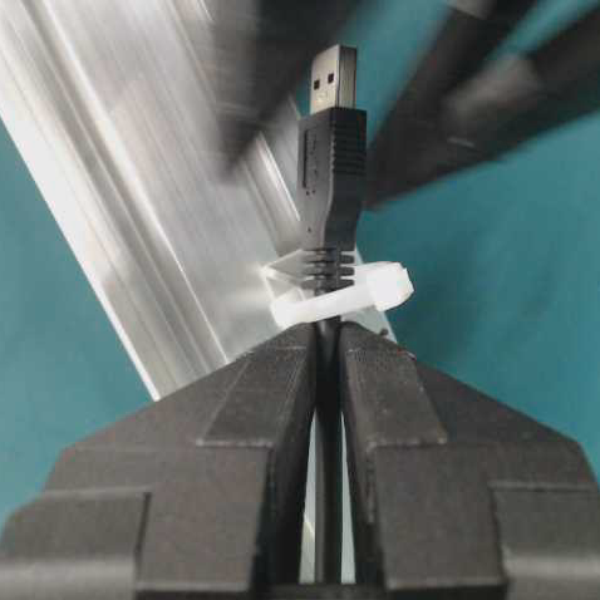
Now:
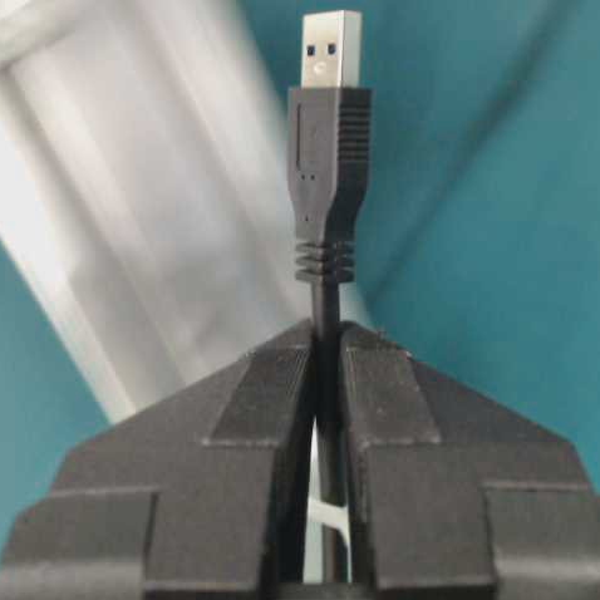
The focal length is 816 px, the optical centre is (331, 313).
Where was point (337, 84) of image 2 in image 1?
moved
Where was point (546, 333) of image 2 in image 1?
[525, 231]
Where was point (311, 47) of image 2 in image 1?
moved
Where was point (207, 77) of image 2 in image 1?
out of view
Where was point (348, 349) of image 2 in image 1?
on the gripper
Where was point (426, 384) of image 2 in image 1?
on the gripper
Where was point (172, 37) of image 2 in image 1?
out of view
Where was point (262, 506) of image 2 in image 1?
on the gripper
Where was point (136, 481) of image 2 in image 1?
on the gripper
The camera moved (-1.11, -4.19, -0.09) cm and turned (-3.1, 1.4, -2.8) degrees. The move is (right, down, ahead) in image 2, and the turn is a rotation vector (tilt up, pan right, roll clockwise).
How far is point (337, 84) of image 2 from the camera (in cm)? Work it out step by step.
In image 1: it moved, so can't triangulate
Estimated depth ≈ 12.2 cm
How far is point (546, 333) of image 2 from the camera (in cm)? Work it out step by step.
In image 1: (525, 231)
Lens distortion: small
Without the rotation = (525, 231) rotated by (3.1, -1.4, 2.8) degrees = (510, 196)
Disparity in y = 196 − 333 = -137 px
Pixels from centre = 196 − 313 = -117 px
Depth = (focal length × move down − pixels from centre × move ahead) ÷ disparity = (816 × (-4.19) − (-117) × (-0.09)) ÷ (-137) = (-3419.04 − 10.53) ÷ (-137) = -3429.57 ÷ (-137) = 25.0 cm
